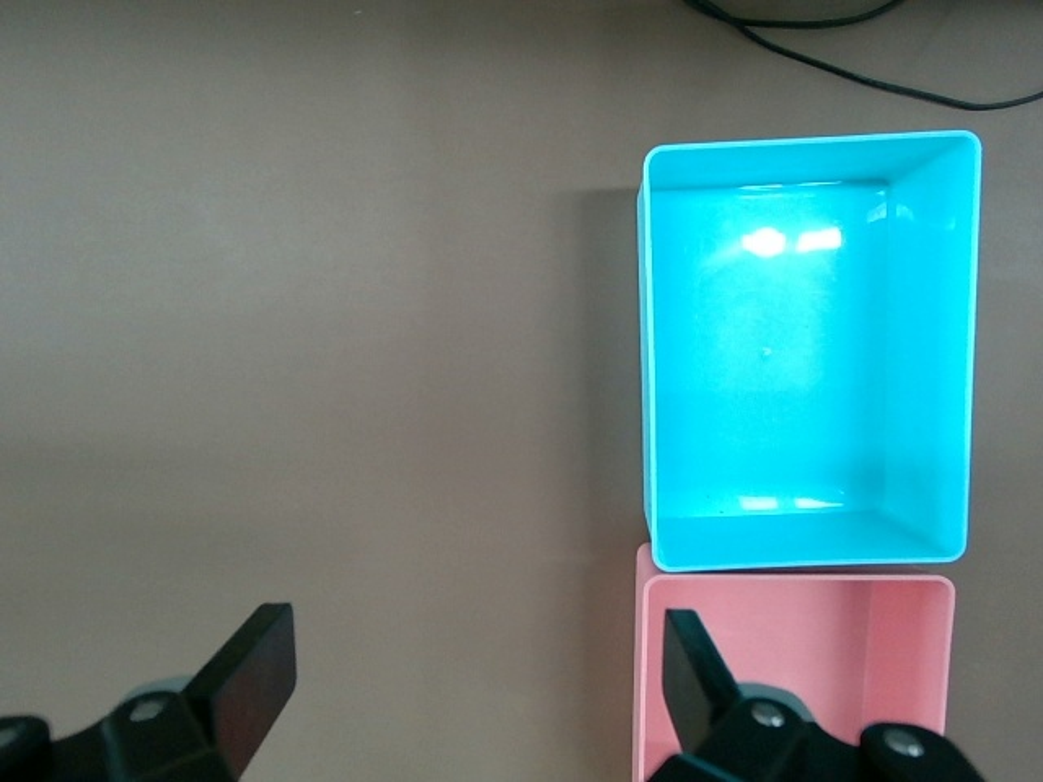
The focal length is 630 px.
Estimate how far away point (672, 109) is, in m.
0.545
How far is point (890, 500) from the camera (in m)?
0.563
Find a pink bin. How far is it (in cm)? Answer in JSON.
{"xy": [856, 642], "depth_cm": 58.9}
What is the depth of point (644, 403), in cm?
55.7
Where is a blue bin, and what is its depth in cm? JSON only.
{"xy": [809, 264], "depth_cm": 55.7}
